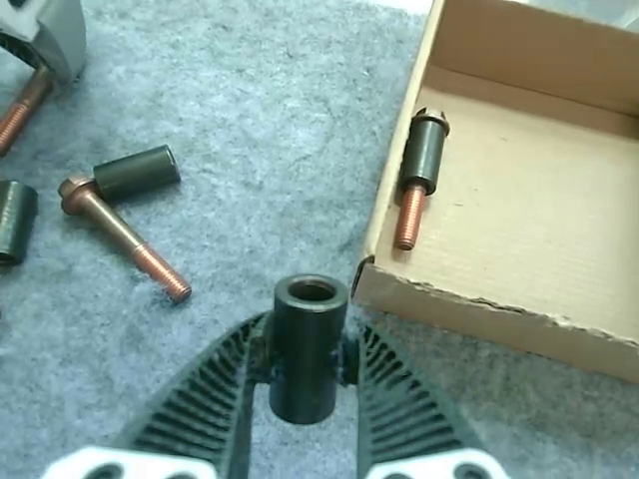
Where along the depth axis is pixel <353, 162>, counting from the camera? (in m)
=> approx. 0.231 m
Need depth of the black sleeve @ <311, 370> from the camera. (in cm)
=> approx. 11.6 cm
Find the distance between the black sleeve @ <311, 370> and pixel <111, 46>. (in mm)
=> approx. 229 mm
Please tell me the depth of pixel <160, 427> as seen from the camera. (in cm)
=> approx. 8.3 cm
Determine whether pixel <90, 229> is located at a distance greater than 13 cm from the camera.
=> yes
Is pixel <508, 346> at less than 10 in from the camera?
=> yes
